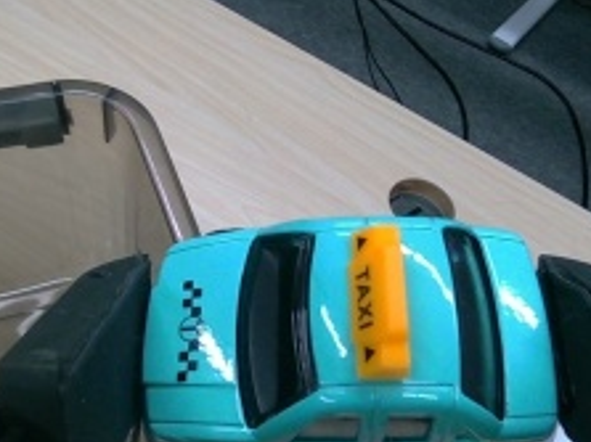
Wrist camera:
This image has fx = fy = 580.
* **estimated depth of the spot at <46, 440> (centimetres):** 6.3
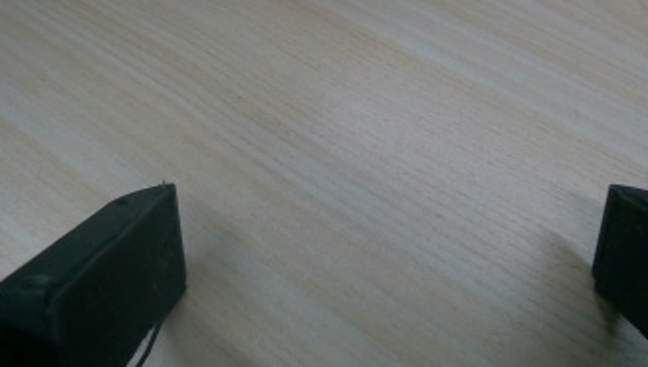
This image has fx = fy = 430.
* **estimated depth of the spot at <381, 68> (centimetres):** 12.3
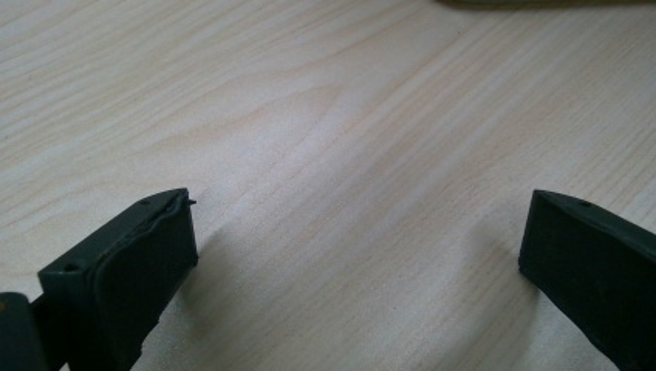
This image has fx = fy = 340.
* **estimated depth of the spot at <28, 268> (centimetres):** 9.8
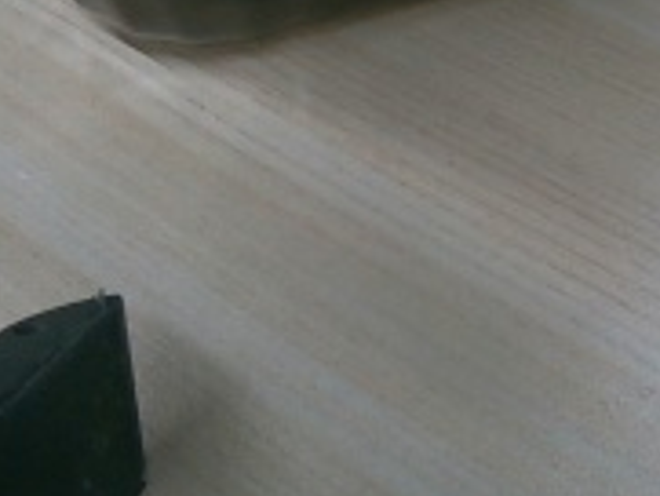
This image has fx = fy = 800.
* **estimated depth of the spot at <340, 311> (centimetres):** 10.8
